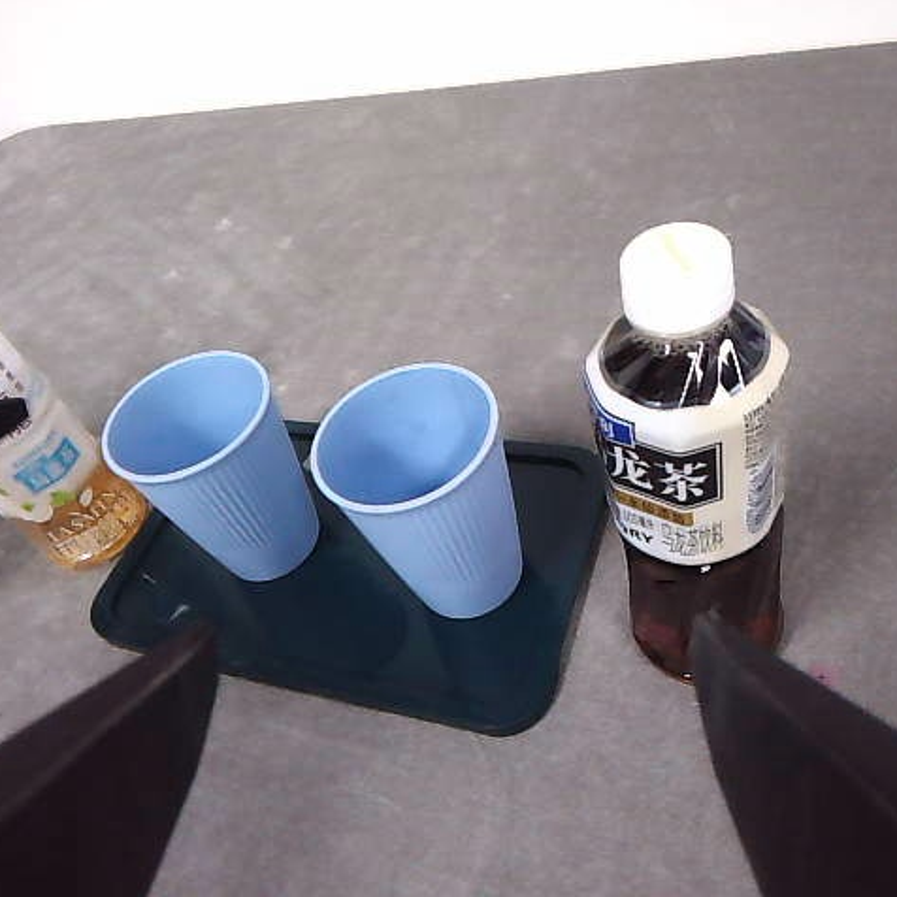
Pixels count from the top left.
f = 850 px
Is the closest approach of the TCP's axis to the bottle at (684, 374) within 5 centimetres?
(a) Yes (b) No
(b) No
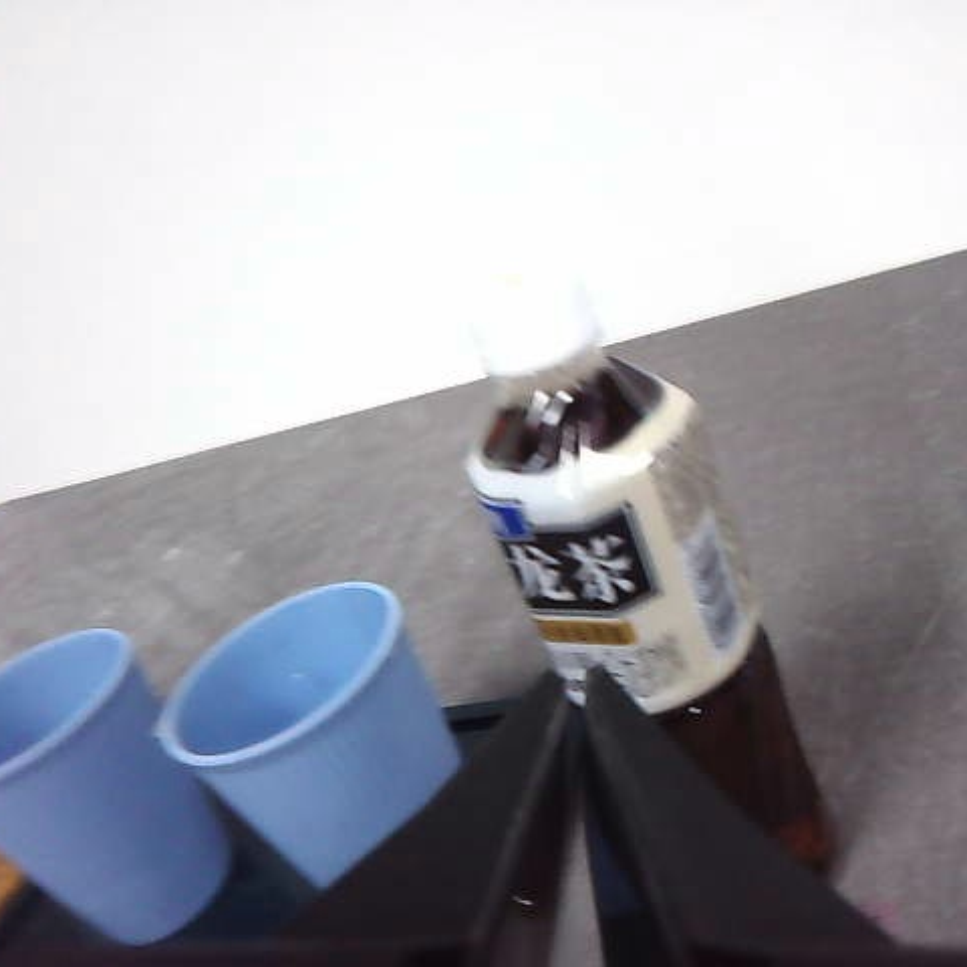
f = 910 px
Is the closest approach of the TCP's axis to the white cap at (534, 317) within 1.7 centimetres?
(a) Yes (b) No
(b) No
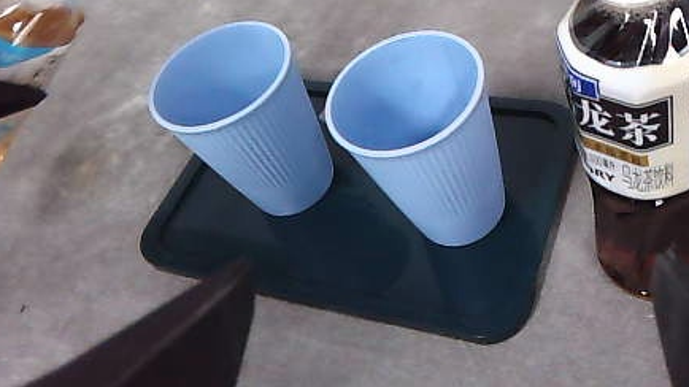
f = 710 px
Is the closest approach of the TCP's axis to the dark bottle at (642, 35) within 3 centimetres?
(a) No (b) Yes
(a) No
